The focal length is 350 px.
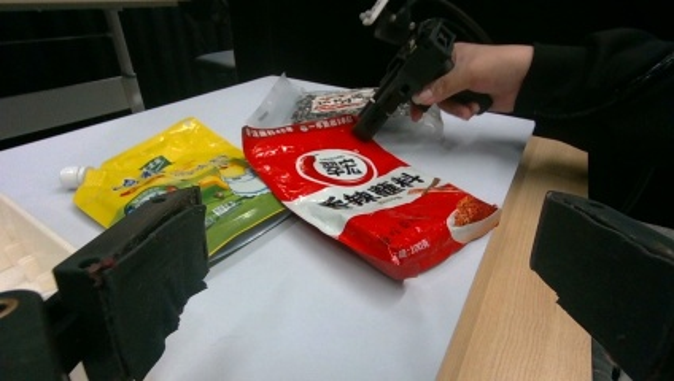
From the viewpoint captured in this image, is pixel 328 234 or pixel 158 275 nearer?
pixel 158 275

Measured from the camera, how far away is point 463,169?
14.79 inches

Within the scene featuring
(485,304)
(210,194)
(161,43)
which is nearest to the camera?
(485,304)

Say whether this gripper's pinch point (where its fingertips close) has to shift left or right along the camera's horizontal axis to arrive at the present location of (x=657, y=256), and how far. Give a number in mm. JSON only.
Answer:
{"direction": "right", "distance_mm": 47}

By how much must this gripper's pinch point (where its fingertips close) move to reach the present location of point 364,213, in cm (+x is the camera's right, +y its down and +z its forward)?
(1.1, 0.9, 14.6)

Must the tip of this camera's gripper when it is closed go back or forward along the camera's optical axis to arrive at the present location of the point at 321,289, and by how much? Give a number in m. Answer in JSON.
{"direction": "forward", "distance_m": 0.110}

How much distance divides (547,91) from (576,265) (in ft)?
1.064

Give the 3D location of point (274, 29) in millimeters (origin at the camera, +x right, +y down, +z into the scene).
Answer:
(-240, -615, 1306)

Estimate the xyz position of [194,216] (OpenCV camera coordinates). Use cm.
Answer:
(-3.3, 0.6, 8.1)

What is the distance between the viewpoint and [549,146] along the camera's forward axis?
0.479m

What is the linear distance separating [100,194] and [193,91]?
7.385 feet

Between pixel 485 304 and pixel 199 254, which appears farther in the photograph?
pixel 485 304

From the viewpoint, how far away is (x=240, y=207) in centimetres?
26.3

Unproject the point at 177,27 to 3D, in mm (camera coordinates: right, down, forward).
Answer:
(-965, -986, 2065)

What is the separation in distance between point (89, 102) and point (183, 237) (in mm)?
2004

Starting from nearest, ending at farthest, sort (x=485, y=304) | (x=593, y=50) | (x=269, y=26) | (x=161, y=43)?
(x=485, y=304) → (x=593, y=50) → (x=269, y=26) → (x=161, y=43)

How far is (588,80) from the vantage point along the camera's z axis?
0.318m

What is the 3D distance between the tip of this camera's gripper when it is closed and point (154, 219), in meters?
0.064

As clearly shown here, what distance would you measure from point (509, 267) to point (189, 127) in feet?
1.139

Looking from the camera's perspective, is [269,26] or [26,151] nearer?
[26,151]

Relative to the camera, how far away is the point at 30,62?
1.624m

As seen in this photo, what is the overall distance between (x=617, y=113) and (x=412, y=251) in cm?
26.3

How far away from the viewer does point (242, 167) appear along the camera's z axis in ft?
1.049

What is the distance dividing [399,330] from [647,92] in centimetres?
31.2

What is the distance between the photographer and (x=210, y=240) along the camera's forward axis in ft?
0.773

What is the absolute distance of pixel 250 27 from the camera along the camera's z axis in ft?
4.624

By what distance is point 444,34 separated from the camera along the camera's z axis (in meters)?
0.334
